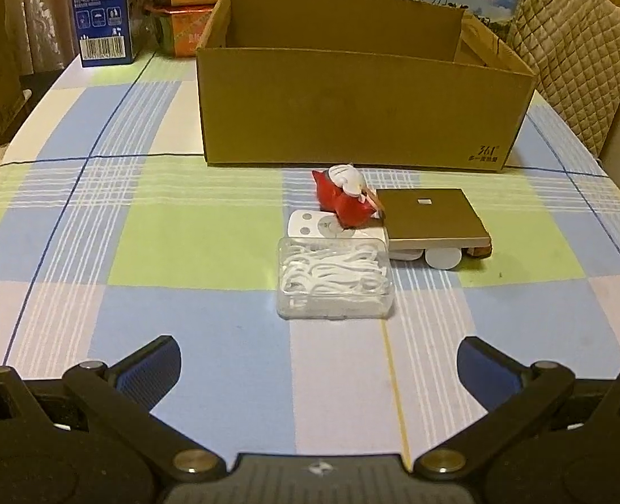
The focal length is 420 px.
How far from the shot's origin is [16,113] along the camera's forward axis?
41.29 inches

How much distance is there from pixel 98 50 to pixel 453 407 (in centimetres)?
64.7

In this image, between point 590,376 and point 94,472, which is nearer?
point 94,472

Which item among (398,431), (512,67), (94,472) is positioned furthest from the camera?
(512,67)

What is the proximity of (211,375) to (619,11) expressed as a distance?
3.438ft

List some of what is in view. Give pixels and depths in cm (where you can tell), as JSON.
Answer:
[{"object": "checked tablecloth", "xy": [193, 326], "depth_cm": 29.4}, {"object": "clear floss box", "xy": [335, 283]}, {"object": "cardboard box", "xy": [359, 109], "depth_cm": 37.5}]

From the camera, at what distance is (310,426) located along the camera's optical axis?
0.252 metres

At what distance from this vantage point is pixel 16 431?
5.7 cm

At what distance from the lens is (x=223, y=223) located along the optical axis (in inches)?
14.41

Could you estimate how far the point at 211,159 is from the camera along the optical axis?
0.410 metres

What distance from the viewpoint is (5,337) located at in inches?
10.33

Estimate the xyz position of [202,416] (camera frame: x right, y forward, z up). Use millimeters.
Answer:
(-69, 249, -105)

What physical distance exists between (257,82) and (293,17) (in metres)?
0.209

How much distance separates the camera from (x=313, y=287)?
0.298 m

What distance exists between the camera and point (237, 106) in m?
0.366

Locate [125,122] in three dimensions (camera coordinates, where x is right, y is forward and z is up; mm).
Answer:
(-224, 459, 154)

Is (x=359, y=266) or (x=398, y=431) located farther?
(x=359, y=266)
